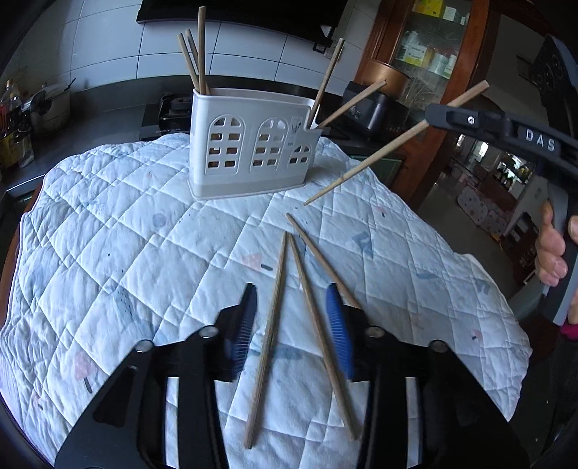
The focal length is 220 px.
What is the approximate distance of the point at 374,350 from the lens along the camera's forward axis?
2.85 inches

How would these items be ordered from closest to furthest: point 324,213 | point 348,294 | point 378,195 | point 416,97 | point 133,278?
1. point 133,278
2. point 348,294
3. point 324,213
4. point 378,195
5. point 416,97

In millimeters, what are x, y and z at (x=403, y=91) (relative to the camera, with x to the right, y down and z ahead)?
(525, -667, 786)

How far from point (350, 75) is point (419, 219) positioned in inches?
44.37

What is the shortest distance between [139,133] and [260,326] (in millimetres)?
569

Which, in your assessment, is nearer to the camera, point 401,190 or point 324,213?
point 324,213

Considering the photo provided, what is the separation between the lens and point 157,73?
613 mm

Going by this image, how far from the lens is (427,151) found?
898 millimetres

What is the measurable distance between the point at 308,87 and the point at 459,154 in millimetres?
5643

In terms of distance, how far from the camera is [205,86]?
19.1cm

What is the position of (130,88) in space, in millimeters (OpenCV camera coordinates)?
(-648, -583, 572)

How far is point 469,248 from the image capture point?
2.228m

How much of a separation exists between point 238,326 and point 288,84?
3.836 feet

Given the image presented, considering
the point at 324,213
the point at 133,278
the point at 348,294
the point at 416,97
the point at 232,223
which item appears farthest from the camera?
the point at 416,97

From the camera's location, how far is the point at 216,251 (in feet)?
0.761

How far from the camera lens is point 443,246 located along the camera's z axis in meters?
0.373

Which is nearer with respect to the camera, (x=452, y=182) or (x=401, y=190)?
(x=401, y=190)

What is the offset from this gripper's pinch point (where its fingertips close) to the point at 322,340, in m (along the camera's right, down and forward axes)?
(0.028, 0.062, 0.054)

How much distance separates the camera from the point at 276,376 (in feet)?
0.506

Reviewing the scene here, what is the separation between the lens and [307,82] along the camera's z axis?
1004 millimetres

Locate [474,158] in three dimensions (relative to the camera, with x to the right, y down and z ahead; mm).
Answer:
(4584, -1886, 3910)

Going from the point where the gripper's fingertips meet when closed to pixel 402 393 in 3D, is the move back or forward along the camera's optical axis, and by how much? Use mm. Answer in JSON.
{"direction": "back", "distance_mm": 81}

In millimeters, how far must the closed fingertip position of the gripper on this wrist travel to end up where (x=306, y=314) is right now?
88

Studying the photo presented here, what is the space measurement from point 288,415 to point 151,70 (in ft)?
3.577

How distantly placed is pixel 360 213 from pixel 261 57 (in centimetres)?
92.9

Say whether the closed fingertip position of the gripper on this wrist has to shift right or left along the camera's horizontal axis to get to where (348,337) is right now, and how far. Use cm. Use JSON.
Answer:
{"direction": "right", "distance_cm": 2.4}

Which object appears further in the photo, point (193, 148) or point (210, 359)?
point (193, 148)
